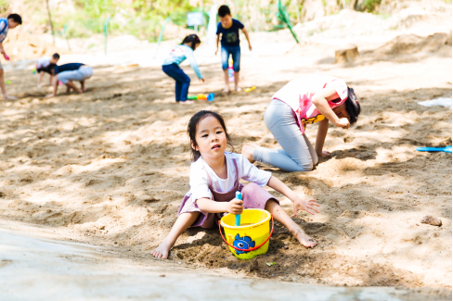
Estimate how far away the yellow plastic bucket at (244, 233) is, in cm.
206.6
